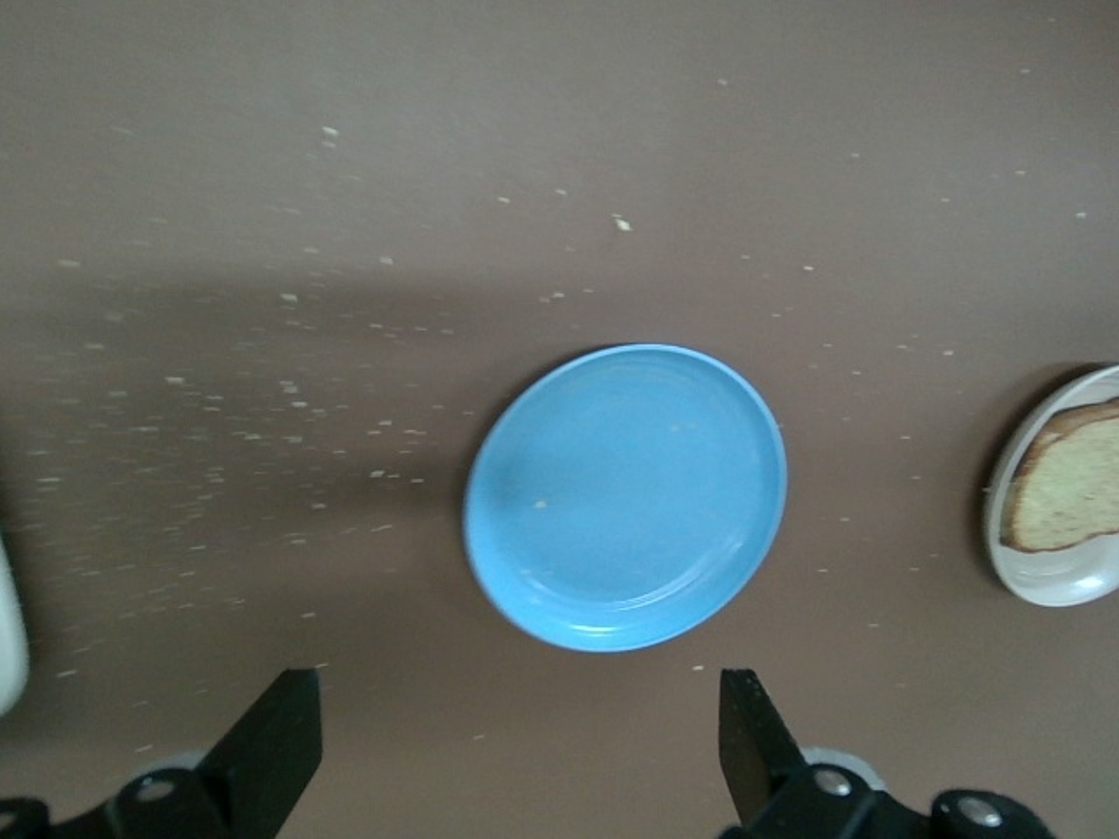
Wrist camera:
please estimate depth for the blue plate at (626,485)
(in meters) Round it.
around 0.42 meters
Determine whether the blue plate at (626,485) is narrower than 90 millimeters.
nope
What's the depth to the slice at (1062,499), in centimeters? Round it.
around 50 centimeters
